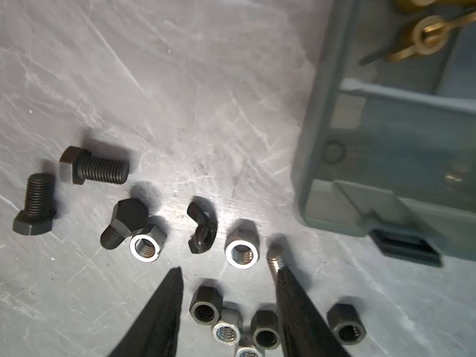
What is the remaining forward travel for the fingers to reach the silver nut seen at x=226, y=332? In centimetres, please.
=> Depth-wise, along the approach, the silver nut seen at x=226, y=332 lies in front of the fingers by 5cm.
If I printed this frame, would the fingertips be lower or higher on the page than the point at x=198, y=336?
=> In the frame, the fingertips appear higher than the point at x=198, y=336.
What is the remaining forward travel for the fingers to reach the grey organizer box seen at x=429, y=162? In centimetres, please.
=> Depth-wise, along the approach, the grey organizer box seen at x=429, y=162 lies in front of the fingers by 7cm.
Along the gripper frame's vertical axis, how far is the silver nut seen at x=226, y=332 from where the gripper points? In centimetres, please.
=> For the arm to point straight at the silver nut seen at x=226, y=332, its up/down shift in the gripper's frame is 13cm down.
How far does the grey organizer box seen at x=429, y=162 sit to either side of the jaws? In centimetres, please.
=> The left/right displacement of the grey organizer box seen at x=429, y=162 relative to the tool tip is 13cm to the right.
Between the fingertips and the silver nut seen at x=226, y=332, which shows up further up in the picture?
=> The fingertips are further up in the picture.
